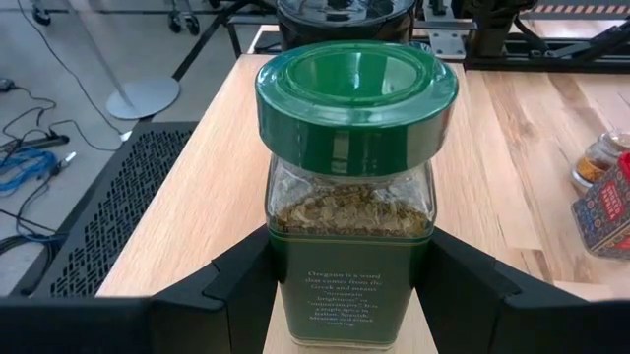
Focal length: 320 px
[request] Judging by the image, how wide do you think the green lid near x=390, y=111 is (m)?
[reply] 0.04 m.
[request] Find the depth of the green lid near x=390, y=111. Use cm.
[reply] 6 cm.
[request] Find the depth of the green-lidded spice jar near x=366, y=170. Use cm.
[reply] 6 cm.
